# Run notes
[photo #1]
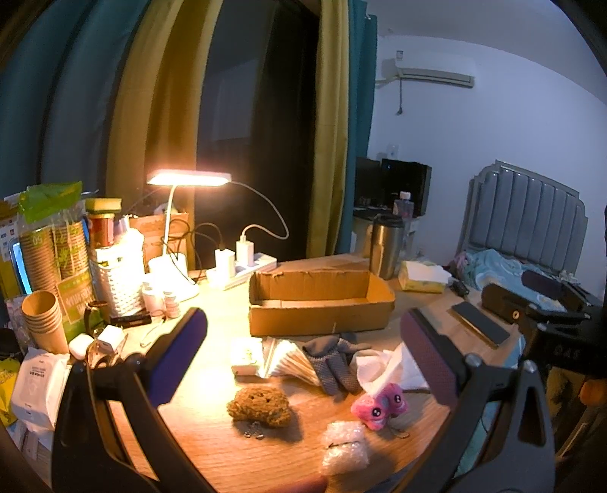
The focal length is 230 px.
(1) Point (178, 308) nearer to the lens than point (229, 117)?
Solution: yes
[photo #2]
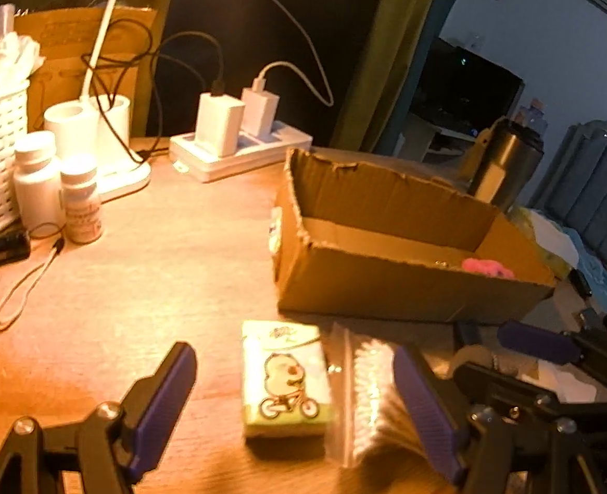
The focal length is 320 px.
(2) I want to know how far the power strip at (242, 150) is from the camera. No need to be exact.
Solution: approx. 34 centimetres
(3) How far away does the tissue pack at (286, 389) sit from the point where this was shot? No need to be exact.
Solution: approx. 14 centimetres
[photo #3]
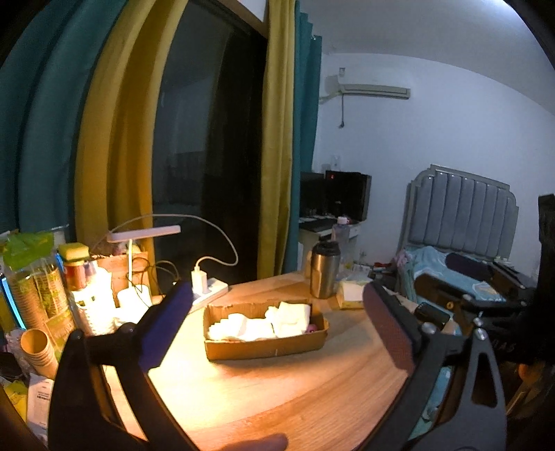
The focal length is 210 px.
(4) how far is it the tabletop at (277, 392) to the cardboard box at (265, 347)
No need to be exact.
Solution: approx. 10 centimetres
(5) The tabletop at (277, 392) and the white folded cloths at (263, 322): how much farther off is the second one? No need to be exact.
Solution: approx. 14 centimetres
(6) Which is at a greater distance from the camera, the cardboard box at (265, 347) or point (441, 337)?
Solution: the cardboard box at (265, 347)
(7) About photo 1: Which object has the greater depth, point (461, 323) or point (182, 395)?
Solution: point (461, 323)
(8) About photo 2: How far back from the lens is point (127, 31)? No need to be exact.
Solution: approx. 23 centimetres
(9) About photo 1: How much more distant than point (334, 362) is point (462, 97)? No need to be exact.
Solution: approx. 121 centimetres
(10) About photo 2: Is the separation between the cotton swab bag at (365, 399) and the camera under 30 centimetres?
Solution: yes
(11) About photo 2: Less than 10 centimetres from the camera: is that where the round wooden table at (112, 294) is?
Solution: no
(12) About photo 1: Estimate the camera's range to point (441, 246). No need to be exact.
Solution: approx. 199 centimetres
